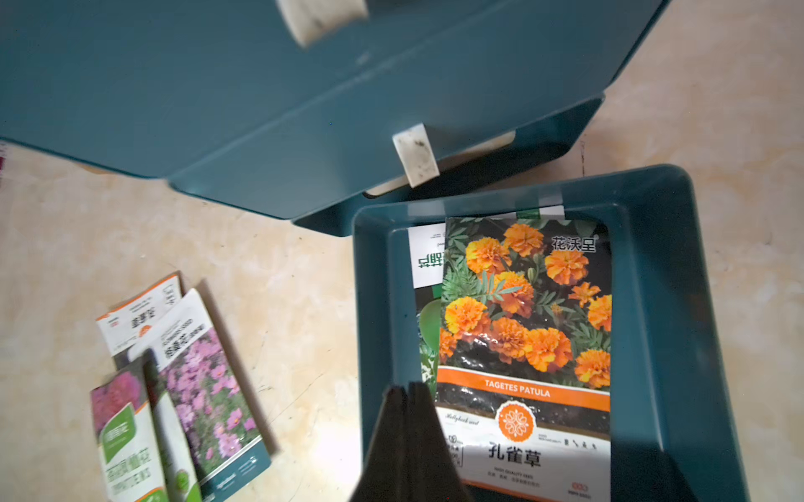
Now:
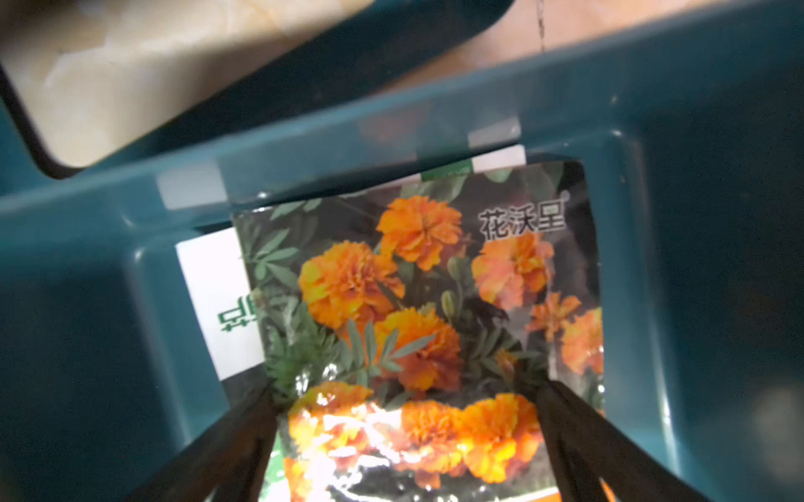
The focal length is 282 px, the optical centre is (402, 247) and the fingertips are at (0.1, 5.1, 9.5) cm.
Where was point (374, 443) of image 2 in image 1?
[482, 333]
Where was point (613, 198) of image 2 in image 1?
[621, 243]
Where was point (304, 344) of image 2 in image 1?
[461, 277]
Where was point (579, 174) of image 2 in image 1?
[605, 229]
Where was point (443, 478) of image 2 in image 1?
[513, 360]
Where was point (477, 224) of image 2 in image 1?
[550, 241]
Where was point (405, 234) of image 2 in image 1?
[516, 239]
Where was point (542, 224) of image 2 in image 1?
[583, 248]
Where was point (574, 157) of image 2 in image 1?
[598, 219]
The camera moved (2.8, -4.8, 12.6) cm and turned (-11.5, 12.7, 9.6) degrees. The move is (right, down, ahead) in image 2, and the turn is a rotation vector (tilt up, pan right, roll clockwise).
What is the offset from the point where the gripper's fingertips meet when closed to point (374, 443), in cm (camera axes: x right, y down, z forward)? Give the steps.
In image 1: (482, 333)
Lens distortion: small
Without the rotation = (482, 333) rotated by (11.5, -12.7, -9.6) degrees = (424, 264)
Parallax in y = 264 - 443 = -179 px
Pixels from centre = 264 - 247 = 17 px
Depth = (focal length × move down - pixels from centre × move ahead) / parallax = (282 × (-4.8) - 17 × 12.6) / (-179) = (-1353.6 - 214.2) / (-179) = -1567.8 / (-179) = 8.8 cm
Right of the camera ≈ -0.9 cm
Down from the camera ≈ 5.8 cm
From the fingertips = (right, down, depth) - fingertips = (-0.9, 5.8, 8.8) - (0.1, 5.1, 9.5) = (-1.0, 0.7, -0.7) cm
Between the fingers? yes
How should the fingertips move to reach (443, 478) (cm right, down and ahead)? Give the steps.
In image 1: (513, 360)
Lens distortion: small
Without the rotation = (513, 360) rotated by (11.5, -12.7, -9.6) degrees = (453, 281)
Parallax in y = 281 - 478 = -197 px
Pixels from centre = 281 - 247 = 34 px
Depth = (focal length × move down - pixels from centre × move ahead) / parallax = (282 × (-4.8) - 34 × 12.6) / (-197) = (-1353.6 - 428.4) / (-197) = -1782 / (-197) = 9.0 cm
Right of the camera ≈ 1.3 cm
Down from the camera ≈ 6.9 cm
From the fingertips = (right, down, depth) - fingertips = (1.3, 6.9, 9.0) - (0.1, 5.1, 9.5) = (1.2, 1.8, -0.5) cm
Between the fingers? maybe
